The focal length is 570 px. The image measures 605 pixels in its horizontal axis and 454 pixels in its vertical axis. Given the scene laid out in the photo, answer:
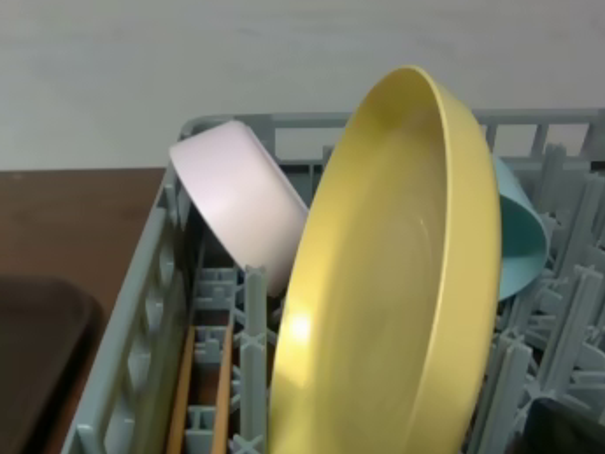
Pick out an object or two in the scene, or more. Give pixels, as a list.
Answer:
- chopsticks (220, 440)

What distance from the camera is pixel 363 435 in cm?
23.2

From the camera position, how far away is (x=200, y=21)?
53.7 centimetres

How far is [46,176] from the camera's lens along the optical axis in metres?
0.581

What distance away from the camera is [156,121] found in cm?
57.8

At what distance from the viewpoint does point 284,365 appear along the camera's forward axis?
29.1cm

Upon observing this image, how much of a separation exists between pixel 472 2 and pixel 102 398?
1.662 ft

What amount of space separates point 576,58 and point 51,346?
543mm

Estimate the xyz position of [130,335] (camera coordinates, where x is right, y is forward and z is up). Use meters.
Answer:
(-0.071, 0.226, -0.045)

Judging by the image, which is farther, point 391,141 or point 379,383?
point 391,141

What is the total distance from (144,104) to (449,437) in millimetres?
505

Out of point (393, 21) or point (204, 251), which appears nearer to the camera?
point (204, 251)

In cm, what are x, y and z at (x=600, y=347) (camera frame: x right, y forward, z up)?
(17.7, 36.2, -7.3)

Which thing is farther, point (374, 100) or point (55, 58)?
point (55, 58)

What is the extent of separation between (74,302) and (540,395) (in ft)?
0.977

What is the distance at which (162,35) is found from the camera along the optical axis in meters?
0.539

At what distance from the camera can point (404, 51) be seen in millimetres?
570

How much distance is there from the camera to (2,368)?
12.99 inches
